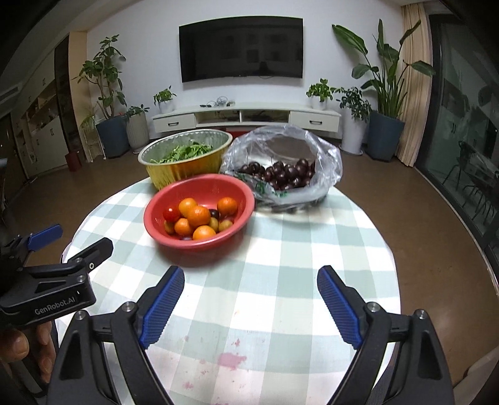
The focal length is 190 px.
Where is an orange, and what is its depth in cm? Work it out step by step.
Pixel: (198, 215)
Edge pixels: (195, 206), (200, 225)
Apparent size = sqrt((200 - 195)^2 + (225 - 206)^2) = 20 px
Real size ≈ 3.2 cm
Depth = focal length * real size / apparent size = 190 * 3.2 / 20 = 30.4 cm
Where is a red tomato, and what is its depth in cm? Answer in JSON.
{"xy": [170, 214], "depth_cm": 30.6}
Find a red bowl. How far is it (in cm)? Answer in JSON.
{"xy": [206, 189], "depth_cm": 39.4}
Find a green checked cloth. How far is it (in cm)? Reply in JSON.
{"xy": [250, 332], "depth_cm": 20.8}
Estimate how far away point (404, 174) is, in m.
1.627
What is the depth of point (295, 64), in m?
1.517
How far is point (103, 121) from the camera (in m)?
1.640
